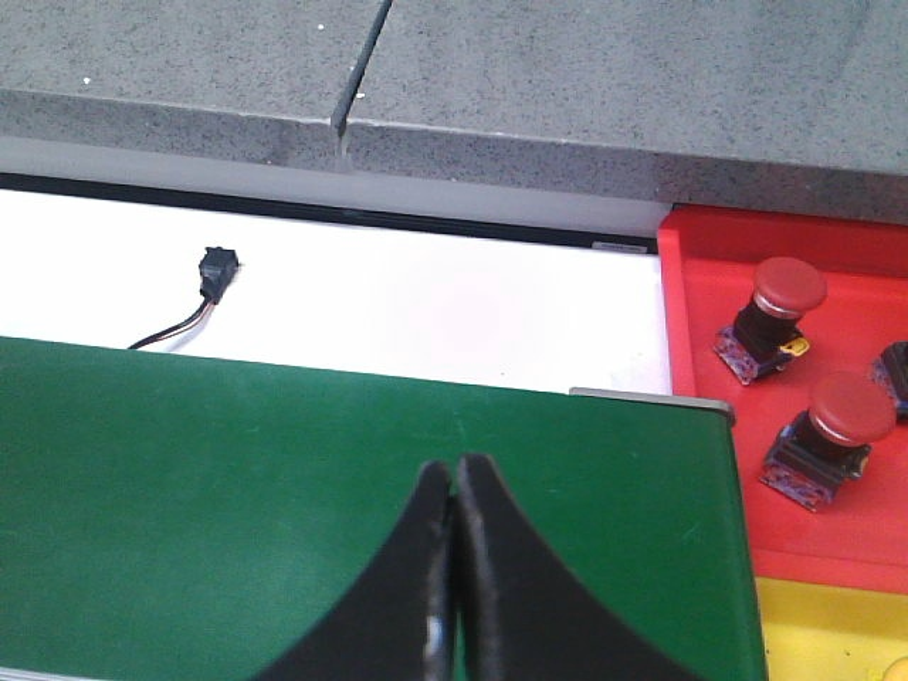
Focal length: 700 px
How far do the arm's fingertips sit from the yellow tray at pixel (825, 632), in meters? 0.303 m
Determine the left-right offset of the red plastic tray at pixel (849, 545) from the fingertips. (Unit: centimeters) Right: 20.1 cm
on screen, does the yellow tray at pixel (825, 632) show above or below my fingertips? Below
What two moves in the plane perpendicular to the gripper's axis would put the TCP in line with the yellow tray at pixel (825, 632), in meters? Right: 0.174 m, then down: 0.184 m
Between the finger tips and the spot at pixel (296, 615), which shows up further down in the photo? The spot at pixel (296, 615)
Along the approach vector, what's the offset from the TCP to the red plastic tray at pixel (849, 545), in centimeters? 20.3 cm
